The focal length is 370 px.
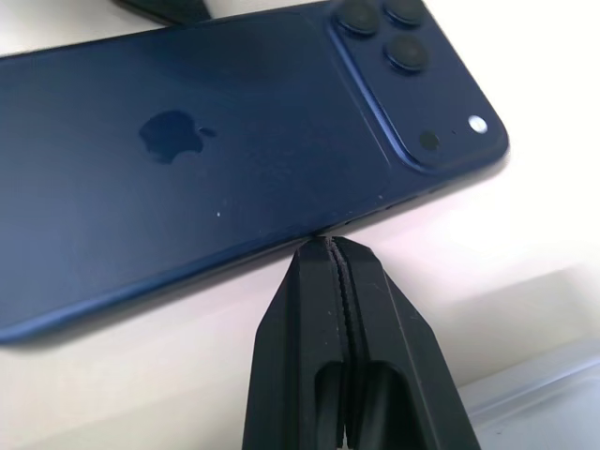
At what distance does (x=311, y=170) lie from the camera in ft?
0.324

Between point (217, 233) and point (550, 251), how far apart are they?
10.5 centimetres

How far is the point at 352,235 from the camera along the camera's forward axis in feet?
0.345

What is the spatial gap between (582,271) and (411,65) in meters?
0.085

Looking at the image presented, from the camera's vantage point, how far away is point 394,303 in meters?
0.068

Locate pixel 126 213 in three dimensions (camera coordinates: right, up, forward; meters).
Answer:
(-0.040, 0.003, 0.087)

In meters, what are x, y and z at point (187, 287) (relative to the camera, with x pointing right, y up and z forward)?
(-0.027, -0.015, 0.091)

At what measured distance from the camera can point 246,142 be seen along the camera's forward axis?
9.8cm

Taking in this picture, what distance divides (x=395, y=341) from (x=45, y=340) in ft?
0.252

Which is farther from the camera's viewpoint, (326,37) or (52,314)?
(326,37)

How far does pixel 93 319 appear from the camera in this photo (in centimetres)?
8.3

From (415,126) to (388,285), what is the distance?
0.062m

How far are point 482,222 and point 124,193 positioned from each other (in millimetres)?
104

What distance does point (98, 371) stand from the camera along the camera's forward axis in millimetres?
85

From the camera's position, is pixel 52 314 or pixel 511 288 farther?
pixel 511 288

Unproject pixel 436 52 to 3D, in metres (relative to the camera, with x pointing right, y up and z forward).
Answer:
(0.046, 0.056, 0.119)

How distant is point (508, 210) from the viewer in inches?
4.72

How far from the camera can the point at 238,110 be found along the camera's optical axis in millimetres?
100

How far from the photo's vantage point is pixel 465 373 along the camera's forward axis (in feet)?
0.322

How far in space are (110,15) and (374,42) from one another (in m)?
0.084

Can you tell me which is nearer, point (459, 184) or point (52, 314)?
point (52, 314)
